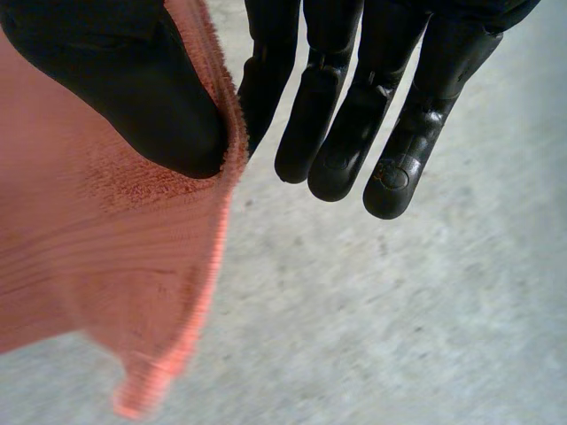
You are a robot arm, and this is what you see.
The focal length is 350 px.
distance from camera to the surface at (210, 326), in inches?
It's 21 inches away.
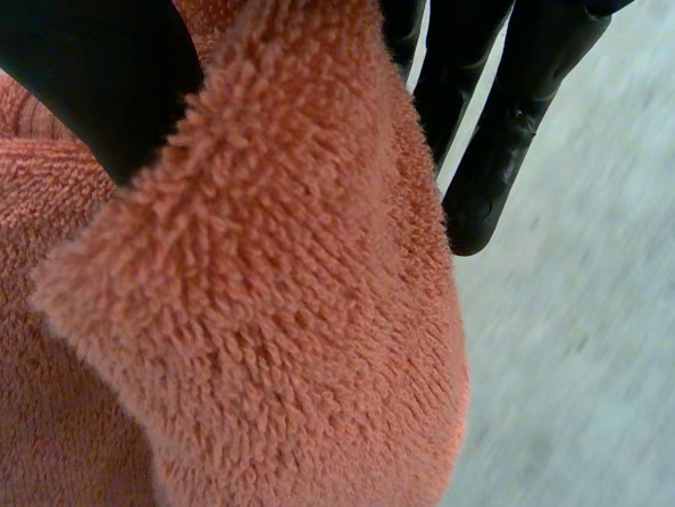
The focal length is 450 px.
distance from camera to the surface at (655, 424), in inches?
It's 17 inches away.
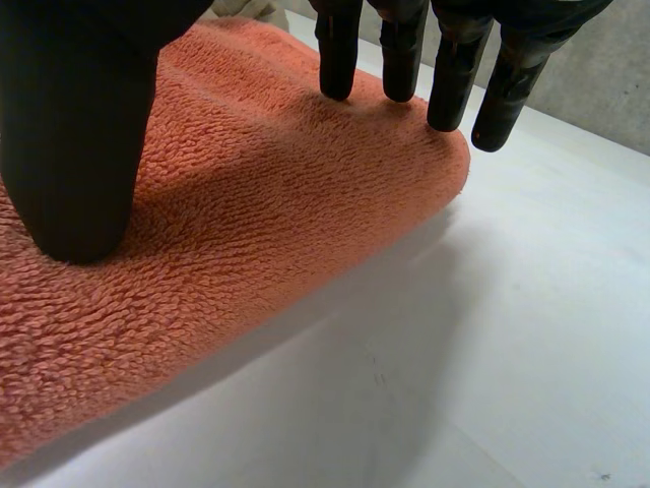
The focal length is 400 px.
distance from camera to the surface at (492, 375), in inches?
It's 5 inches away.
